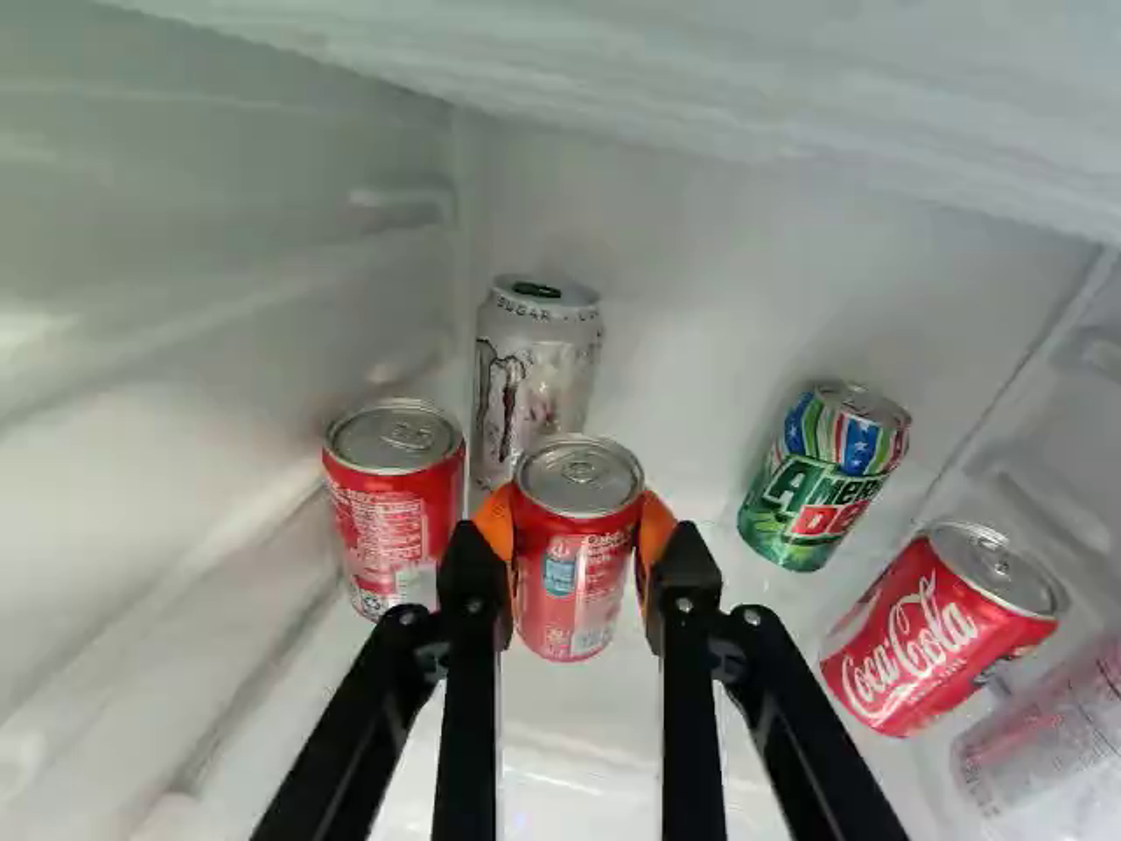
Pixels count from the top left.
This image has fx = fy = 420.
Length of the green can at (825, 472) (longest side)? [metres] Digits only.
0.125
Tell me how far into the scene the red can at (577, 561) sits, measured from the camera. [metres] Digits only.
0.128
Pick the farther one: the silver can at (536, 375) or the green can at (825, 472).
green can
